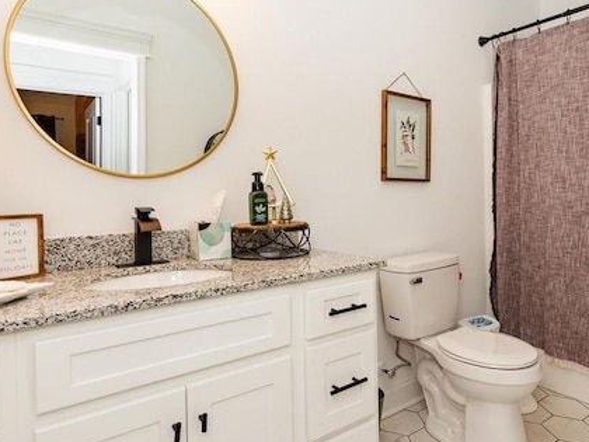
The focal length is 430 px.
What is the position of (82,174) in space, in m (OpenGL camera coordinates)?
(-0.66, 0.15, -1.39)

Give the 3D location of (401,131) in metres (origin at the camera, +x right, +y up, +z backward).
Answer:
(0.55, 0.46, -2.12)

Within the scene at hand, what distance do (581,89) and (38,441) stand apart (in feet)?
8.36

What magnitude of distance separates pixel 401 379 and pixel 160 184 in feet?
5.06

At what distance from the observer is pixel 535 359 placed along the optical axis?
1.64m

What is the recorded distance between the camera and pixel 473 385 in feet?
5.55

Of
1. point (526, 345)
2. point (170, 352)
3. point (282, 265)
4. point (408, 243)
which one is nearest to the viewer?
point (170, 352)

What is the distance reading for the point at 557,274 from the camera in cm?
220

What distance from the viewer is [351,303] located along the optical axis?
4.41 feet

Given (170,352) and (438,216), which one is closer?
(170,352)

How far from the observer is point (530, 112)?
7.48 ft

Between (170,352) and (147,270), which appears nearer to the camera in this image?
(170,352)

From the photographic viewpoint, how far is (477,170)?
253 cm

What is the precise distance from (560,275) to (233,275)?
186cm

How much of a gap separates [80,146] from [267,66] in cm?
75

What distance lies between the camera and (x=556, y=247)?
220 centimetres

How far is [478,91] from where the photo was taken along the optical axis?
2.51 metres

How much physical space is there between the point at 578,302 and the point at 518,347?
2.11 ft

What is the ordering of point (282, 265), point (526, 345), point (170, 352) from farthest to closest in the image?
point (526, 345)
point (282, 265)
point (170, 352)

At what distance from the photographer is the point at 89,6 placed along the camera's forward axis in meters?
1.38

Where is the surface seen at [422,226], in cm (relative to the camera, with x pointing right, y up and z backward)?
(70, -3, -225)

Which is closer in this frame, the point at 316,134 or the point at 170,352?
the point at 170,352

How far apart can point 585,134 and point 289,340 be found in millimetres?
1887
